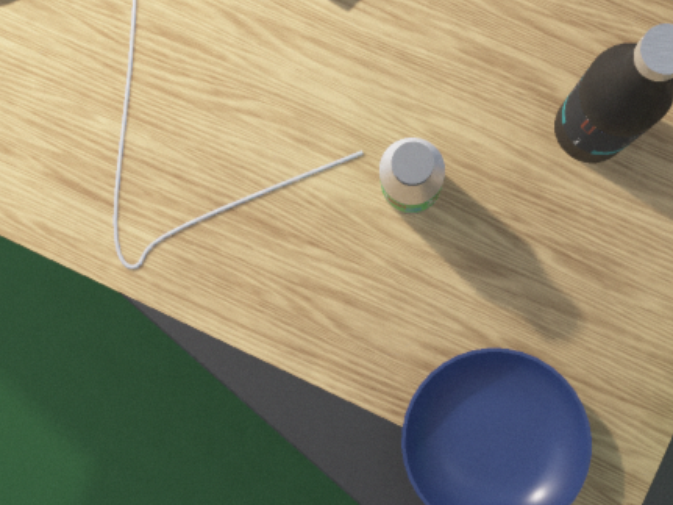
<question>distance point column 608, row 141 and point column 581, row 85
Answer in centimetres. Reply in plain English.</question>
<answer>~5.0 cm</answer>
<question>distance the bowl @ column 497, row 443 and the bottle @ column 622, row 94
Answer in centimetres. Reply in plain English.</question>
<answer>~30.0 cm</answer>
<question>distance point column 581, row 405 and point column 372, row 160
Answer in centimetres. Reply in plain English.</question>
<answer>~25.5 cm</answer>
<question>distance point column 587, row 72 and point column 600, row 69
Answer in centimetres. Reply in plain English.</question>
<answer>~1.7 cm</answer>
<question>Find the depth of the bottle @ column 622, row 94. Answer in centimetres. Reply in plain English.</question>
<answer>The bottle @ column 622, row 94 sits about 64.6 cm away.</answer>
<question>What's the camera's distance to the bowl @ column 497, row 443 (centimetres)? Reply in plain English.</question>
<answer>The bowl @ column 497, row 443 sits about 79.9 cm away.</answer>
